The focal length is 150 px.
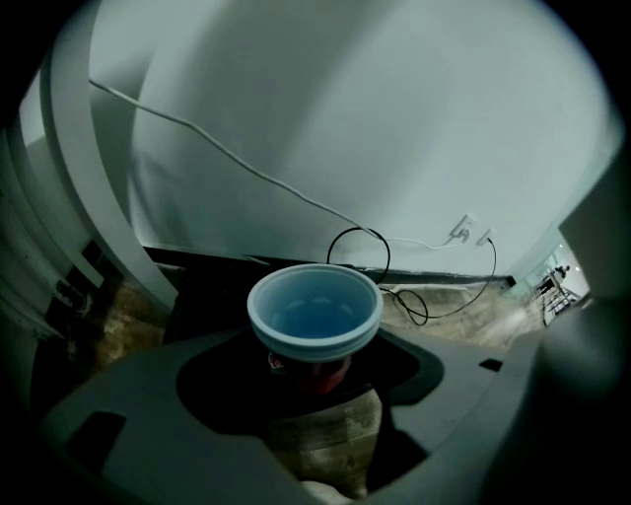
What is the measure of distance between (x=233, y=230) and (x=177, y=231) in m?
0.177

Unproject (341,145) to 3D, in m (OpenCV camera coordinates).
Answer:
(0.047, -0.190, 0.230)

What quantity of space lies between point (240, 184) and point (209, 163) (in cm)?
7.5

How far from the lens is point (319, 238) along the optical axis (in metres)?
0.402

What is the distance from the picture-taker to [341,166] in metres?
0.260

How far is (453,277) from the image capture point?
0.678 metres

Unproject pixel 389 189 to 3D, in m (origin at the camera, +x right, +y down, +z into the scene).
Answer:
(0.168, -0.141, 0.302)

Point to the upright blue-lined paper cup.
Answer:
(314, 314)

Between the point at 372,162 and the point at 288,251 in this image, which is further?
the point at 288,251

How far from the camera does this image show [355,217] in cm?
35.5

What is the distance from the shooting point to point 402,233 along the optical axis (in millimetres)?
408

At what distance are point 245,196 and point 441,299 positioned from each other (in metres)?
0.977

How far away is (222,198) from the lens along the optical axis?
0.945ft

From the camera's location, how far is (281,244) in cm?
40.8

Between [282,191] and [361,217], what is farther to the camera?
[361,217]

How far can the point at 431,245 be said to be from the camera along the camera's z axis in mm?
460

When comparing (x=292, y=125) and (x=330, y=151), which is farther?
(x=330, y=151)

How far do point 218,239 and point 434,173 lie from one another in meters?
0.572
